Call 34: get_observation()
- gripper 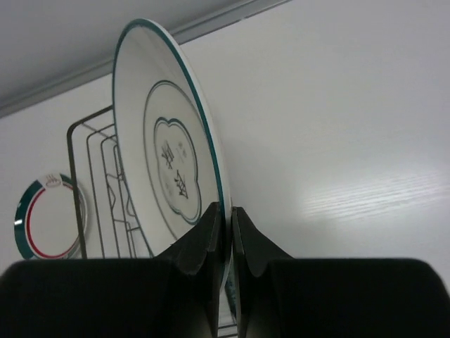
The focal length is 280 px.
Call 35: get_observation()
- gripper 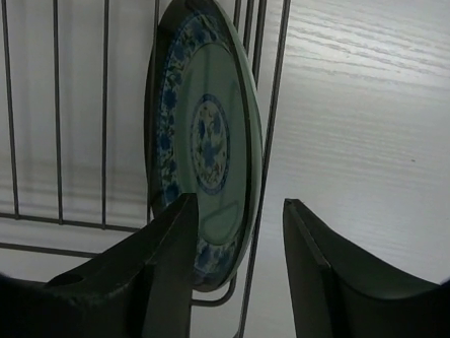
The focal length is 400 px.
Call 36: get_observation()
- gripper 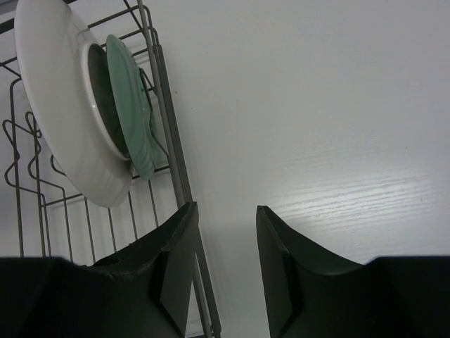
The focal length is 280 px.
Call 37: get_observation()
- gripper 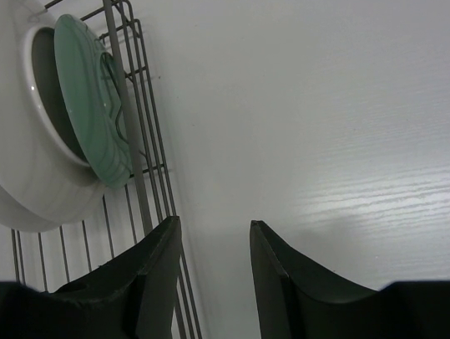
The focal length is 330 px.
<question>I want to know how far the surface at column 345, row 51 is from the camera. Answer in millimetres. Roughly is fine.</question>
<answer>307</answer>
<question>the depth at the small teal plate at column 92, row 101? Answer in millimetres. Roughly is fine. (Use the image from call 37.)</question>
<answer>242</answer>
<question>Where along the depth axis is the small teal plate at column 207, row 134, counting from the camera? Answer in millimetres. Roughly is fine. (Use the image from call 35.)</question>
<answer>201</answer>
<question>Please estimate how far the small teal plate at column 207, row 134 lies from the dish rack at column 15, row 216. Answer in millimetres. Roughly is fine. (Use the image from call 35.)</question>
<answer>175</answer>
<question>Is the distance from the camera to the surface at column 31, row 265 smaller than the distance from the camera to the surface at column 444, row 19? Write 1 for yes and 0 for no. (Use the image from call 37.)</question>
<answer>0</answer>
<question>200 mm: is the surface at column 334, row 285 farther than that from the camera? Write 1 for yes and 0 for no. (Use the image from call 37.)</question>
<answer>0</answer>
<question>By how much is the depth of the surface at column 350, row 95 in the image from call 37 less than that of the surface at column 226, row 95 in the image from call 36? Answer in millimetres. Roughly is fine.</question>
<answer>59</answer>
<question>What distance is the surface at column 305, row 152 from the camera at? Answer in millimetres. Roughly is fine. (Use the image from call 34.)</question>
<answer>457</answer>
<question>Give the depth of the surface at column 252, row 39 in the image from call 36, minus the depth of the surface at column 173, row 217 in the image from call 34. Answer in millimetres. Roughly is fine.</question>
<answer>133</answer>
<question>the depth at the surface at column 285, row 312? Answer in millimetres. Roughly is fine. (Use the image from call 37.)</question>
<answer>71</answer>
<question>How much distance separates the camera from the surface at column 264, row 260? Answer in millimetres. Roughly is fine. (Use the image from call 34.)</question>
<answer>77</answer>
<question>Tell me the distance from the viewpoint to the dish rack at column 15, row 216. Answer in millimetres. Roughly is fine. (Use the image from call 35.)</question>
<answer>292</answer>
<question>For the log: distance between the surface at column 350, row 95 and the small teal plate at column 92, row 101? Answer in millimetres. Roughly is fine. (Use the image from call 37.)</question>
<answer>219</answer>
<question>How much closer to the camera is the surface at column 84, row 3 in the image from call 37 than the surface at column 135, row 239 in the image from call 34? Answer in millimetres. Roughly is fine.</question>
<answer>100</answer>
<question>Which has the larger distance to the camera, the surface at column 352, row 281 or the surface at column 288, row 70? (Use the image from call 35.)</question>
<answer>surface at column 288, row 70</answer>
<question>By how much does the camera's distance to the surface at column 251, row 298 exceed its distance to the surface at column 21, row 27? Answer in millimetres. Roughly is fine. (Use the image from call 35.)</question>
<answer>53</answer>
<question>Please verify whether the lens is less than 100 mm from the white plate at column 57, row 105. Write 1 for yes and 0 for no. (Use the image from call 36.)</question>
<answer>0</answer>
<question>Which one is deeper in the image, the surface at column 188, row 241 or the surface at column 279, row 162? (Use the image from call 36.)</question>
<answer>surface at column 279, row 162</answer>
